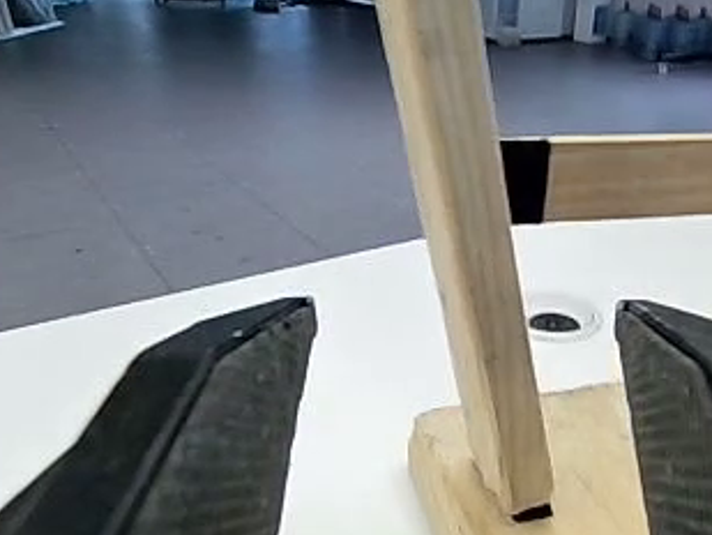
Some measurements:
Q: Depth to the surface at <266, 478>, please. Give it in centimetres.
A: 8.6 cm
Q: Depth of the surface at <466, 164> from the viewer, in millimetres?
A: 183 mm
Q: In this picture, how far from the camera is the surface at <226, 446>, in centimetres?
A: 7.5 cm
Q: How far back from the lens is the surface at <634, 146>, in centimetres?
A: 19.2 cm
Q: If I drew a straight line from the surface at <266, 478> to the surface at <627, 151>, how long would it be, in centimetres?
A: 15.1 cm
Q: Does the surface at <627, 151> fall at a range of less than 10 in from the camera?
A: yes
